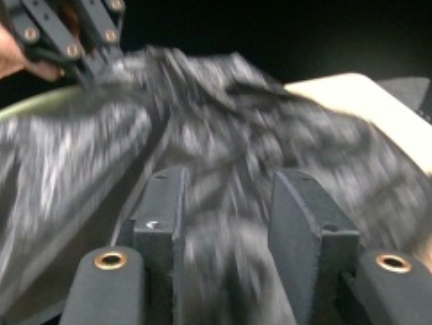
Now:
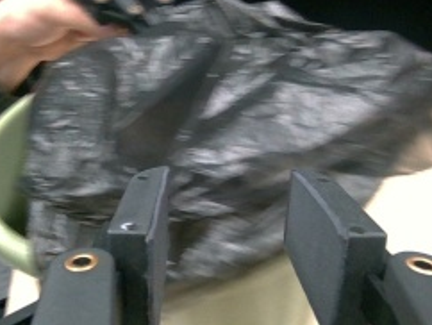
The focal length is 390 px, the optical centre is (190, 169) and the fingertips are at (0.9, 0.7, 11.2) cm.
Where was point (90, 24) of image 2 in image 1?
[22, 57]
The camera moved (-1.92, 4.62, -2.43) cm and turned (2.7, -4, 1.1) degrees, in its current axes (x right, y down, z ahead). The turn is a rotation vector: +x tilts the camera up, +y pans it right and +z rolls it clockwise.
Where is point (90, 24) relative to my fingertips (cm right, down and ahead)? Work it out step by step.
Match in image 1: (22, 57)
Lens distortion: small
Without the rotation = (22, 57) rotated by (-2.7, 4, -1.1) degrees = (53, 82)
Disparity in y = 82 - 24 = 58 px
Pixels from centre = 82 - 169 = -87 px
Depth = (focal length * move down - pixels from centre * move ahead) / disparity = (390 * 4.62 - (-87) * (-2.43)) / 58 = (1801.8 - 211.41) / 58 = 1590.39 / 58 = 27.4 cm
Right of the camera = (x - centre x) * depth / focal length = (90 - 190) * 27.4 / 390 = -7.0 cm
Down from the camera = (y - centre y) * depth / focal length = (24 - 169) * 27.4 / 390 = -10.2 cm
From the fingertips = (right, down, depth) - fingertips = (-7.0, -10.2, 27.4) - (0.9, 0.7, 11.2) = (-7.9, -10.9, 16.2) cm
Would closing now pinch that exact spot? no
